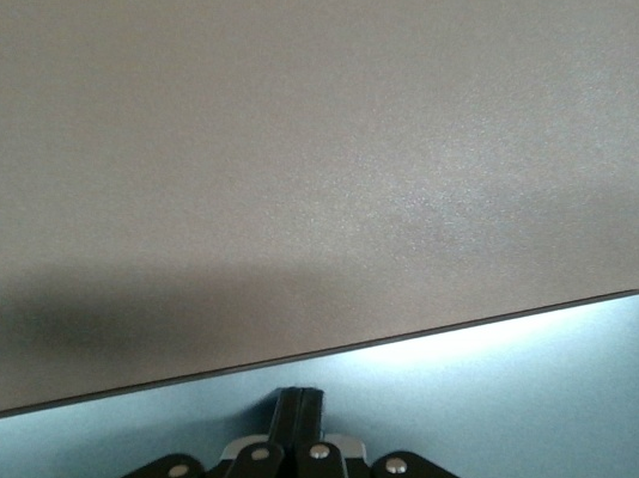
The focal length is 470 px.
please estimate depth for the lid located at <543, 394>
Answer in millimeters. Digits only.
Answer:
175
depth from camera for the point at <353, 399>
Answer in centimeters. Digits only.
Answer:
16.9
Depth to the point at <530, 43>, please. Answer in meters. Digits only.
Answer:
0.183
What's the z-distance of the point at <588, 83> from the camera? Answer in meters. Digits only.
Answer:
0.184
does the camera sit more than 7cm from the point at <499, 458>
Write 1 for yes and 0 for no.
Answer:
1
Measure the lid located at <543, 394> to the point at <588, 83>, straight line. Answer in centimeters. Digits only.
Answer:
12.6
